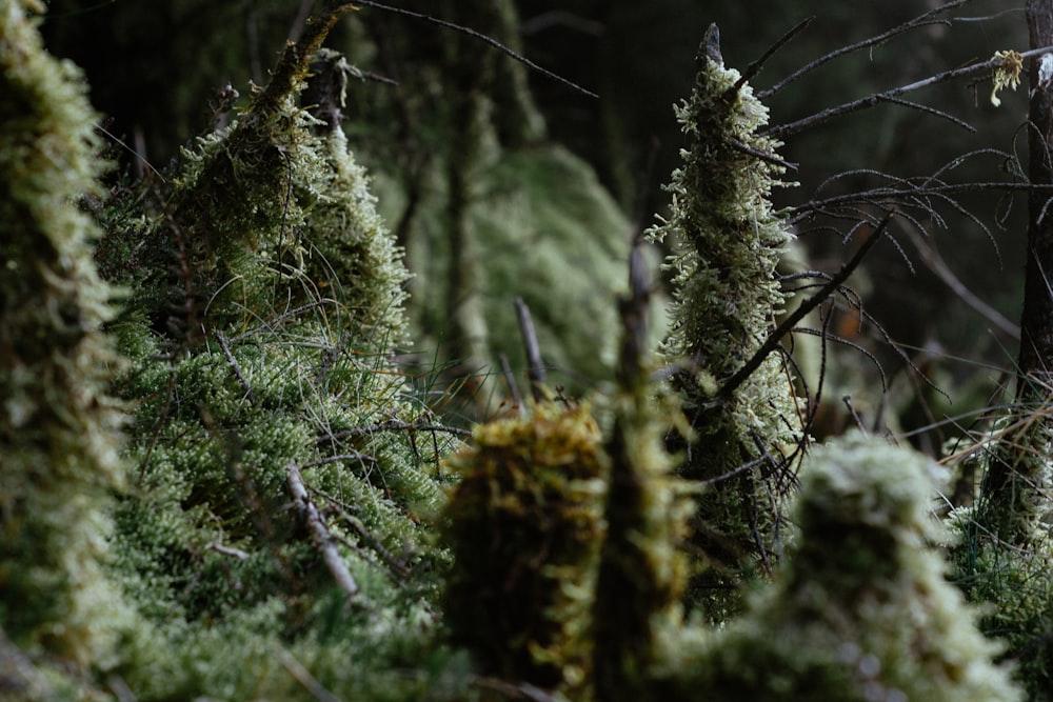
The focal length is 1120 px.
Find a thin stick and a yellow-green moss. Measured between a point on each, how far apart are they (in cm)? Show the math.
Thin stick: pixel (803, 312), depth ≈ 87.3 cm
Yellow-green moss: pixel (528, 544), depth ≈ 73.9 cm
Offset in the image plane ≈ 26.7 cm
Depth offset = 87.3 - 73.9 = 13.4 cm
Distance = √(offset in the image plane² + depth offset²) = √(26.7² + 13.4²) = 29.9 cm
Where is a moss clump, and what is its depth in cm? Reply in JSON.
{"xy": [729, 325], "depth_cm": 100.9}
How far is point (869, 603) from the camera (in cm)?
64.4
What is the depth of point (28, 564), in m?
0.679
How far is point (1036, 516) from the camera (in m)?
1.019
